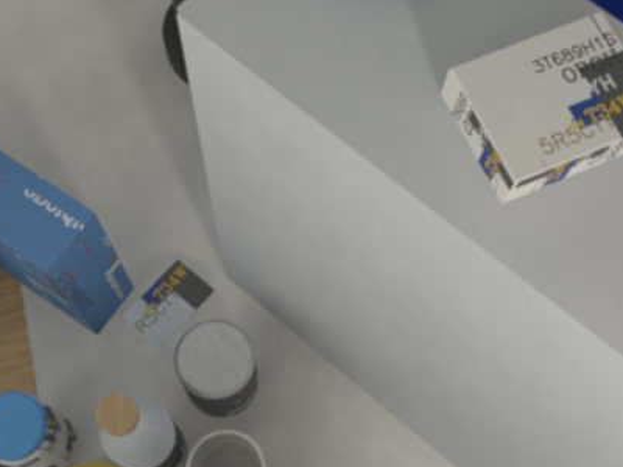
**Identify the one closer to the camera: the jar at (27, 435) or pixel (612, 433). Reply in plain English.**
Pretty sure it's pixel (612, 433).

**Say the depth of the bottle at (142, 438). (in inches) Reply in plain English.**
I'd estimate 26 in.

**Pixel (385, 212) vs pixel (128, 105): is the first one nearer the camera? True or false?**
true

